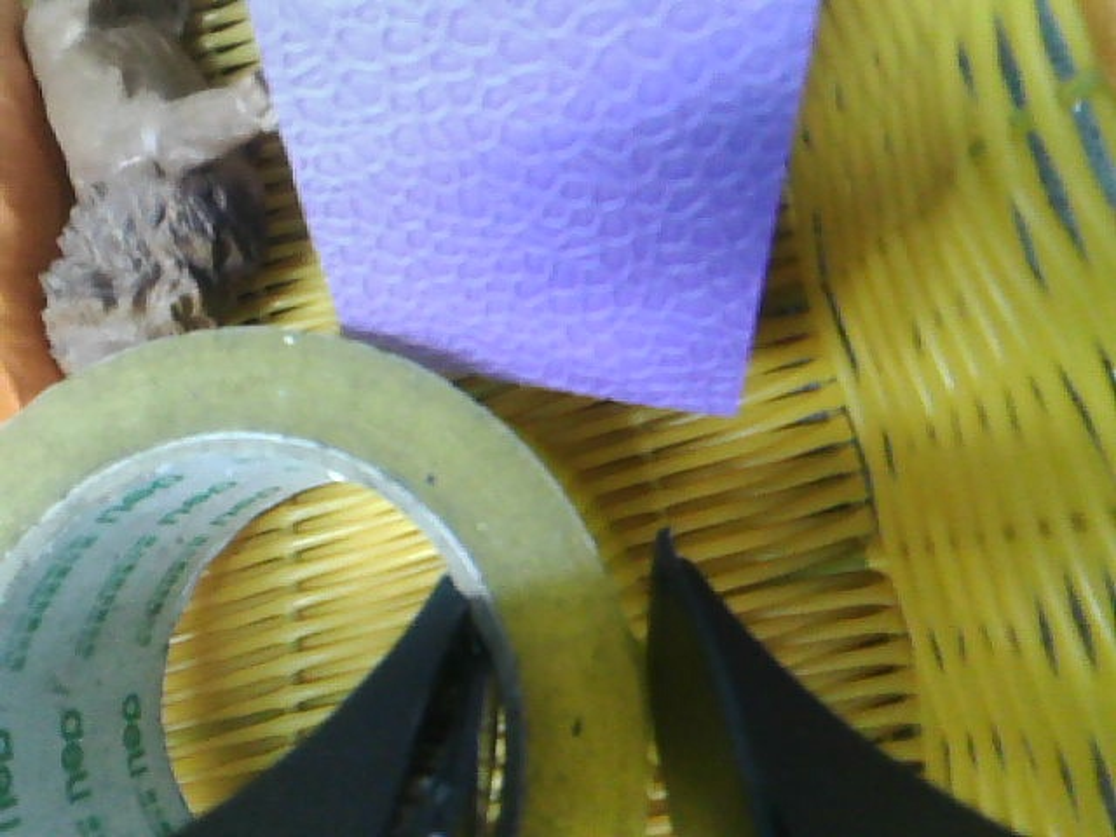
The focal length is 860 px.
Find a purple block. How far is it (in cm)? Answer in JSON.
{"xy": [541, 182], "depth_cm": 9.5}
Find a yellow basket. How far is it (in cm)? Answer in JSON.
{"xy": [900, 513], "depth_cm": 14.0}
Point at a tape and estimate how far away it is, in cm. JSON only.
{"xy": [136, 466], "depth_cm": 10.4}
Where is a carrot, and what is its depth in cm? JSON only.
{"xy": [37, 199], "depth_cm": 17.1}
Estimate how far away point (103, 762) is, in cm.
13.2
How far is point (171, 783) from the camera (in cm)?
14.6
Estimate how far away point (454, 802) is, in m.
0.086
